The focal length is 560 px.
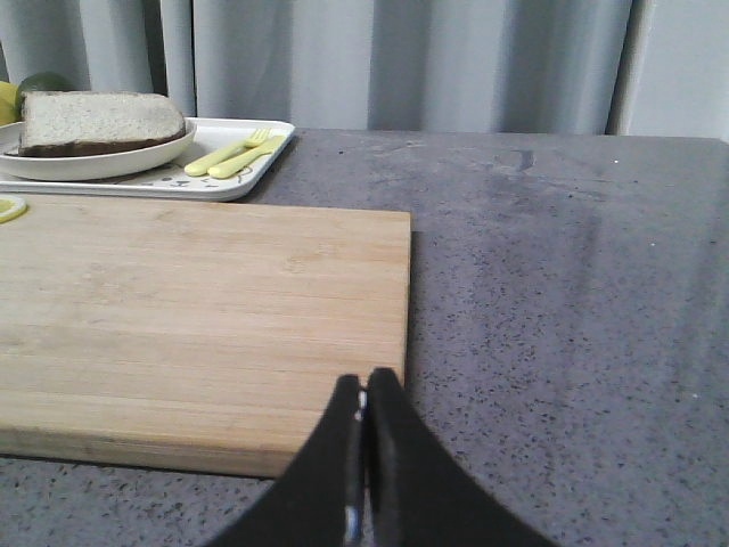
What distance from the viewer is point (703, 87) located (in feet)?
2.185

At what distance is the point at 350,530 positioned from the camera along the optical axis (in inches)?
2.52

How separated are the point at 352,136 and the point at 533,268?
1.253 ft

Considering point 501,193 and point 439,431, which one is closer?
point 439,431

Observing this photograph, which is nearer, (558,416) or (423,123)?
(558,416)

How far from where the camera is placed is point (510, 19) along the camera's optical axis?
0.674m

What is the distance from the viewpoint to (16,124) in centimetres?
57.7

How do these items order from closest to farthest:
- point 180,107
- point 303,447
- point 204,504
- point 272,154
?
point 303,447 < point 204,504 < point 272,154 < point 180,107

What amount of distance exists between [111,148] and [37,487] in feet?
1.174

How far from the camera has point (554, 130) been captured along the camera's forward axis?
28.95 inches

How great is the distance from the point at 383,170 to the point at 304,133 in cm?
17.7

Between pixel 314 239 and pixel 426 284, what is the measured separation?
77mm

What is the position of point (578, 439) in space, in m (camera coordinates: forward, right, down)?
(0.228, 0.087, 0.072)

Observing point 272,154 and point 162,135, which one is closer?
point 162,135

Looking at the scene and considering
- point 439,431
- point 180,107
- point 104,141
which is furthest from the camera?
point 180,107

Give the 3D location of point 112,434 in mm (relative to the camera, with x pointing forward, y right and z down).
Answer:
(206, -91, 64)

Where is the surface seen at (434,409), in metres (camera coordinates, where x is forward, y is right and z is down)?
(0.241, 0.032, 0.064)

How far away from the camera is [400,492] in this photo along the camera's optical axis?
7.1 centimetres

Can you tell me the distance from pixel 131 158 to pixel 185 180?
47 mm

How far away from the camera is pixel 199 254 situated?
340mm

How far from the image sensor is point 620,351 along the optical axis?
282mm

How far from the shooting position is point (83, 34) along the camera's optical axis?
73.8 cm

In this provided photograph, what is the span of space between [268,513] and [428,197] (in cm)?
43.6
